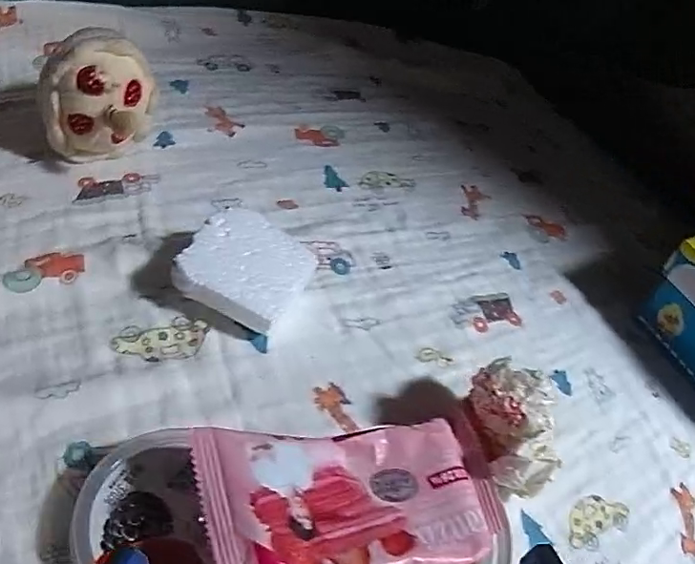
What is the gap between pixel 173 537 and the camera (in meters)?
0.191

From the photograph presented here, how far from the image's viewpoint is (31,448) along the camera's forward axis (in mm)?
215

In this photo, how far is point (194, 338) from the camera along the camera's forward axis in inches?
11.20

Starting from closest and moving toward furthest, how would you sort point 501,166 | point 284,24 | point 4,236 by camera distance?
point 4,236 → point 501,166 → point 284,24

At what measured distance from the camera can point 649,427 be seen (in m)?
0.336

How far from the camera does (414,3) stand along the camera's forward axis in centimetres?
70.0

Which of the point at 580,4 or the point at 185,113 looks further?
the point at 580,4

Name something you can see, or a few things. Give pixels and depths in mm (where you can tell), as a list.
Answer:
- pink snack wrapper (346, 512): 207 mm
- white foam block (245, 269): 293 mm
- clear plastic dish (131, 536)
- crumpled tissue (513, 417): 246 mm

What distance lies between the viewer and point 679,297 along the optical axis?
0.379 meters

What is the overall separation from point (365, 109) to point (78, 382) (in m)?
0.378

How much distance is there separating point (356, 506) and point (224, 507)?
55mm

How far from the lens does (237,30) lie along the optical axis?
0.567 m

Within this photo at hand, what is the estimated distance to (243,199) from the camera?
0.379m

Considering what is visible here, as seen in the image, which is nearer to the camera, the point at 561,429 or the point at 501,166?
the point at 561,429

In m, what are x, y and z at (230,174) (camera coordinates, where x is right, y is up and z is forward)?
(-0.079, 0.076, 0.397)

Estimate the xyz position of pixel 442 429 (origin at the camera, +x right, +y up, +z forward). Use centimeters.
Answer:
(4.2, -6.5, 25.2)

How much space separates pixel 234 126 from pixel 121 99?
0.115 metres

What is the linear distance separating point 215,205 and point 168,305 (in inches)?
3.68
